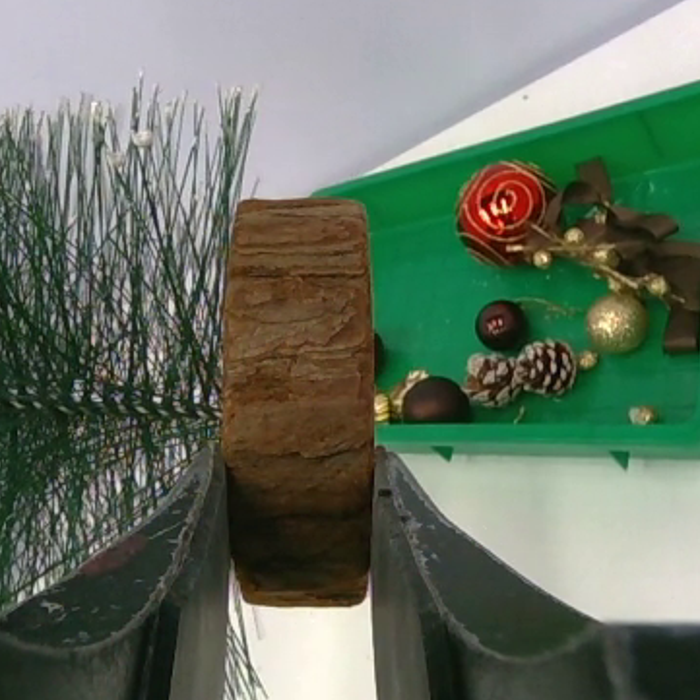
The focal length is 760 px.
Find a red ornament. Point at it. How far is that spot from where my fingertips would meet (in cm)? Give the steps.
Where the fingertips would meet: pixel (308, 468), depth ≈ 14.9 cm
Red ornament: pixel (507, 198), depth ≈ 52.9 cm
Ahead = object depth − fingertip depth = 52.9 − 14.9 = 38.0 cm
Right of the fingertips ≈ 12.9 cm
Down from the fingertips ≈ -13.6 cm
Distance = √(ahead² + right² + down²) = √(38.0² + 12.9² + (-13.6)²) = 42.4 cm
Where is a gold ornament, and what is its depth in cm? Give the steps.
Pixel: (619, 320)
Edge pixels: (586, 323), (648, 323)
Size in the image = 648 − 586 = 62 px
Real size ≈ 3.7 cm
Depth = focal length × real size / size in the image = 760 × 3.7 / 62 = 45.4 cm
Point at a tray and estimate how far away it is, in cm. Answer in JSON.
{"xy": [669, 144], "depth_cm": 51.5}
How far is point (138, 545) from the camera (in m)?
0.096
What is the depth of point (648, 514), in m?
0.437
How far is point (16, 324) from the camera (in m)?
0.171
